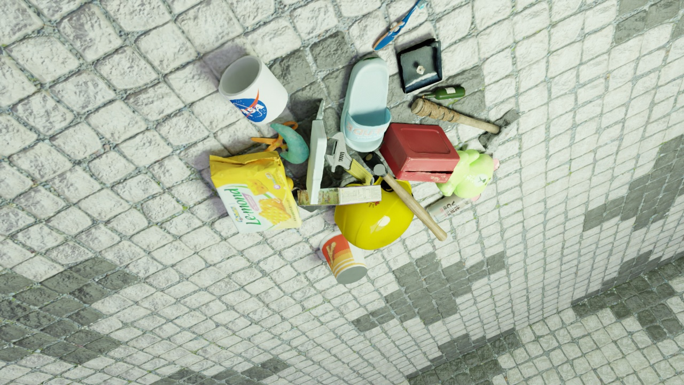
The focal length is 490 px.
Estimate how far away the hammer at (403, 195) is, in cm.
121.8
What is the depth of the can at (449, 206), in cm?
145.8
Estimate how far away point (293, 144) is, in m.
1.02
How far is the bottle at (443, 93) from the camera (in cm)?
111.4
